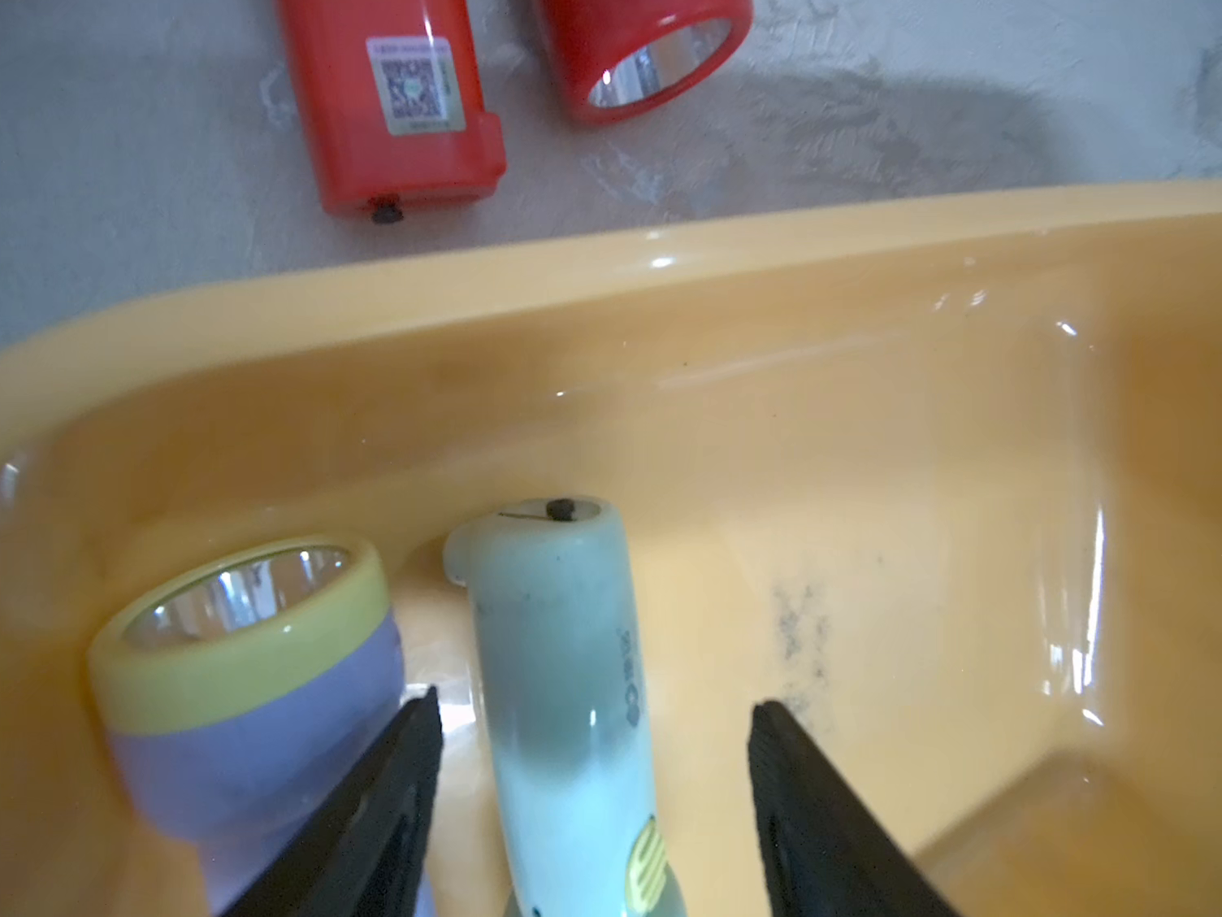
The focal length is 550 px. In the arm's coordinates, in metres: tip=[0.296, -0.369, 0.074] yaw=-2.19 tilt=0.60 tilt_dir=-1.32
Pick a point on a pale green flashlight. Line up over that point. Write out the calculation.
Pale green flashlight: pixel (562, 670)
Where the gripper would land: (581, 704)
Gap right in the picture ≈ -0.003 m
Gap up in the picture ≈ 0.006 m
Picture right, in the arm's axes = (cos(yaw), sin(yaw)) = (cos(-2.19), sin(-2.19)) = (-0.580, -0.814)
Picture up, in the arm's axes = (-sin(yaw), cos(yaw)) = (0.814, -0.580)
Move = gap right * picture right + gap up * picture up = -0.003 * (-0.580, -0.814) + 0.006 * (0.814, -0.580) = (0.007, -0.001) m
Target = tip + move = (0.296, -0.369) + (0.007, -0.001) = (0.303, -0.370) m
Distance to move = sqrt(0.007^2 + (-0.001)^2) = 0.007 m
Already lined up (within 0.02 m)? 0.007 < 0.02, so yes
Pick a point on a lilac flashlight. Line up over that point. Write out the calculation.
Lilac flashlight: pixel (251, 710)
Where the gripper would land: (581, 704)
Gap right in the picture ≈ -0.054 m
Gap up in the picture ≈ 0.009 m
Picture right, in the arm's axes = (cos(yaw), sin(yaw)) = (cos(-2.19), sin(-2.19)) = (-0.580, -0.814)
Picture up, in the arm's axes = (-sin(yaw), cos(yaw)) = (0.814, -0.580)
Move = gap right * picture right + gap up * picture up = -0.054 * (-0.580, -0.814) + 0.009 * (0.814, -0.580) = (0.039, 0.039) m
Target = tip + move = (0.296, -0.369) + (0.039, 0.039) = (0.335, -0.330) m
Distance to move = sqrt(0.039^2 + 0.039^2) = 0.055 m
Already lined up (within 0.02 m)? 0.055 >= 0.02, so no
